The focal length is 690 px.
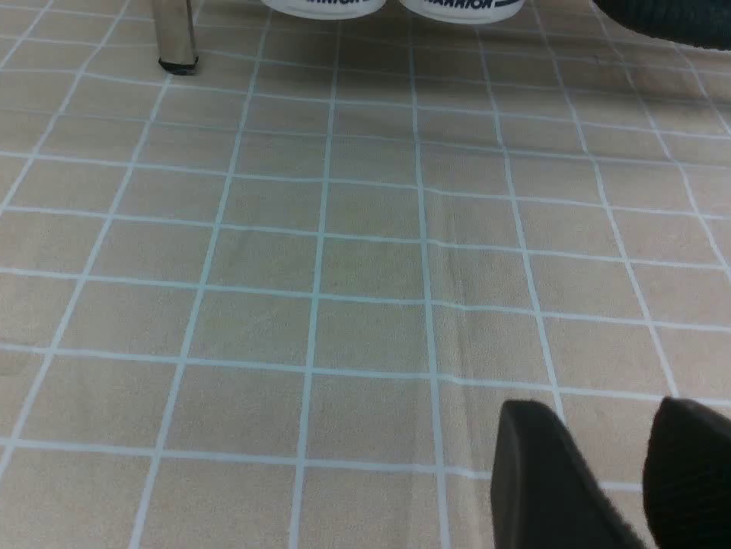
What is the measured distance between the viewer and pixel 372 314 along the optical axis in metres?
0.283

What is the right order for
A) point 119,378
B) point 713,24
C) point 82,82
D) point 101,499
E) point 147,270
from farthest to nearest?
point 82,82
point 713,24
point 147,270
point 119,378
point 101,499

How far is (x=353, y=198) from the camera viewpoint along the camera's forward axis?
336 mm

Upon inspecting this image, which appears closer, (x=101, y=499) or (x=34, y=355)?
(x=101, y=499)

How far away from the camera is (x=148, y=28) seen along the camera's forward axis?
0.435 meters

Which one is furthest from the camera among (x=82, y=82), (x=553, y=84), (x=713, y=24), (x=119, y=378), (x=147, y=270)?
(x=553, y=84)

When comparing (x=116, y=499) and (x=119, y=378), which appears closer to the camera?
(x=116, y=499)

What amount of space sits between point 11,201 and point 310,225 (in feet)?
0.446

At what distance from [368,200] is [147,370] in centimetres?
13.8

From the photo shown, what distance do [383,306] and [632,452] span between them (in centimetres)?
10.7

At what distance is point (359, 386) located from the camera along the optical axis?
256mm

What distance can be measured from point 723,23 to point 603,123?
3.65 inches

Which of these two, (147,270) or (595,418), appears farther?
(147,270)

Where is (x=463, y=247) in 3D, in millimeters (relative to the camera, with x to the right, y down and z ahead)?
(45, -12, 319)

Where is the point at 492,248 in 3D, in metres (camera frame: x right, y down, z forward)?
(0.058, -0.012, 0.320)

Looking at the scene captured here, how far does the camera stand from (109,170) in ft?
1.088

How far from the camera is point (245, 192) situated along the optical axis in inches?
13.01

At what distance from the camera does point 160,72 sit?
1.311 feet

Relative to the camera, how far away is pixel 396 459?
0.236m

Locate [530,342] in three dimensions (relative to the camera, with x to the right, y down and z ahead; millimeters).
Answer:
(66, 28, 281)

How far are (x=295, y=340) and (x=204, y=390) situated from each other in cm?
4.1

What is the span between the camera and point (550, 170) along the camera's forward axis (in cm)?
37.0

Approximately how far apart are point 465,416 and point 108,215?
0.181m
